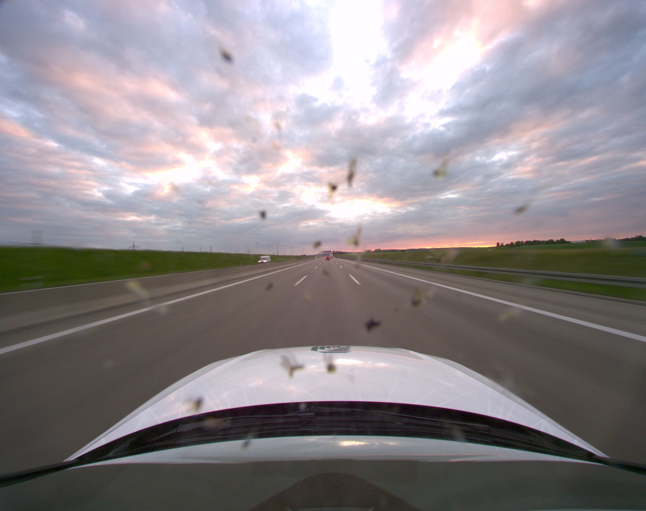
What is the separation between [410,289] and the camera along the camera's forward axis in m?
10.6

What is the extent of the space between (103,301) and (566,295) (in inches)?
594

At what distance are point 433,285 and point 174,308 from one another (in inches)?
423

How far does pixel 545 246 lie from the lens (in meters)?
14.4

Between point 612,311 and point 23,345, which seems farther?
point 612,311

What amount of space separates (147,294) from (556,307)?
13.2m

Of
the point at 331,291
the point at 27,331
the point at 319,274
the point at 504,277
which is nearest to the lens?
the point at 27,331

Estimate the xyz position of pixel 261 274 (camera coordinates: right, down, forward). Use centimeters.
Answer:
(-581, 174, 2111)

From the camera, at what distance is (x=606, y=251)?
36.8ft

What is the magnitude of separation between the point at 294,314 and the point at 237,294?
4.61m

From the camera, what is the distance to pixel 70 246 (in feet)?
103

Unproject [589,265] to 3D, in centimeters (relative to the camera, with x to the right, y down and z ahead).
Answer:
(1188, 50, 1096)

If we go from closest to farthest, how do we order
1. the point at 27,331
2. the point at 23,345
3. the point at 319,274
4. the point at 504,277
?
the point at 23,345 → the point at 27,331 → the point at 504,277 → the point at 319,274

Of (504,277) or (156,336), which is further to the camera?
(504,277)

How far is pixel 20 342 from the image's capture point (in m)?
4.44

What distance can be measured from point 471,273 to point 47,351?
1919cm

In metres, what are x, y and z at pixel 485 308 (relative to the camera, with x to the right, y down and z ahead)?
(4.35, 1.49, 6.68)

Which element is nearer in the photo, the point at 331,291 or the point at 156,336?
the point at 156,336

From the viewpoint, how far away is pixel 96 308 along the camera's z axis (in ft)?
22.6

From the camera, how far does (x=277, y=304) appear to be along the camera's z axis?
769cm

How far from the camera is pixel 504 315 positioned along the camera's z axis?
5.93m

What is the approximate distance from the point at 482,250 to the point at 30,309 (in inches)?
997

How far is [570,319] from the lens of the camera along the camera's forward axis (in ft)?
17.9
